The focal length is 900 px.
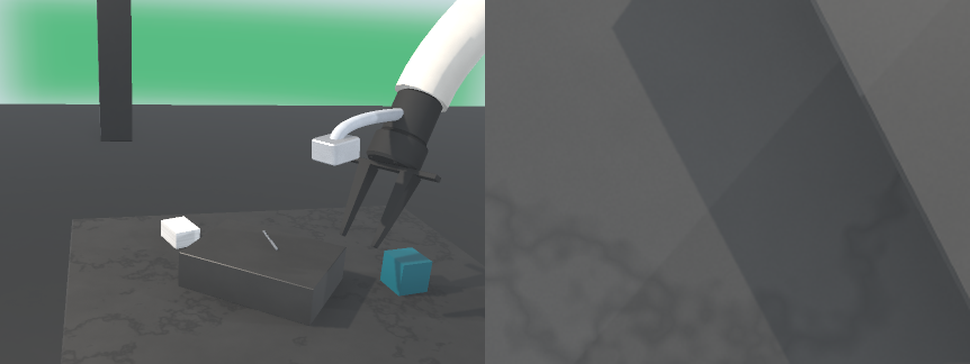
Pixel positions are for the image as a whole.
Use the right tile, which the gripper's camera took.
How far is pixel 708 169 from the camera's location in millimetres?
191

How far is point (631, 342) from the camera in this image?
0.655ft

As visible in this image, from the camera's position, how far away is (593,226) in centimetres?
19.6

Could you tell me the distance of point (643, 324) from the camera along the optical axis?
0.199 m

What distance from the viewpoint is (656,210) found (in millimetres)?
194

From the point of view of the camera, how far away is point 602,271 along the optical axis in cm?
19.7

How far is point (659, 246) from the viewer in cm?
19.5

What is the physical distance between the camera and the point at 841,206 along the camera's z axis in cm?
18.9

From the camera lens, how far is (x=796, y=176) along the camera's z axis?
0.620 ft
